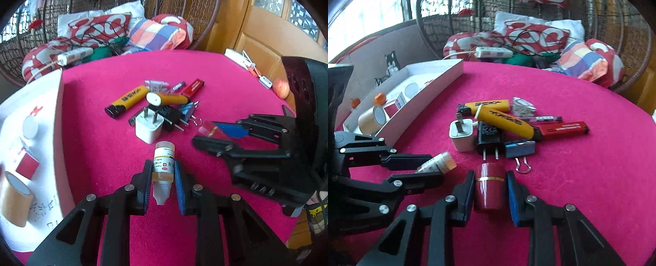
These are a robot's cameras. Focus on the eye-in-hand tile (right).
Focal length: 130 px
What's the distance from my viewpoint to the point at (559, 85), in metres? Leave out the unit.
0.249

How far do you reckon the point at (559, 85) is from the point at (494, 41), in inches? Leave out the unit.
16.9

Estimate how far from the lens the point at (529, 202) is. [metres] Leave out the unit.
0.070

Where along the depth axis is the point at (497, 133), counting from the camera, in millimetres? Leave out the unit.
138

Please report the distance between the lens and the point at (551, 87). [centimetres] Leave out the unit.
24.1

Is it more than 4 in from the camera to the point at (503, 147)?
yes

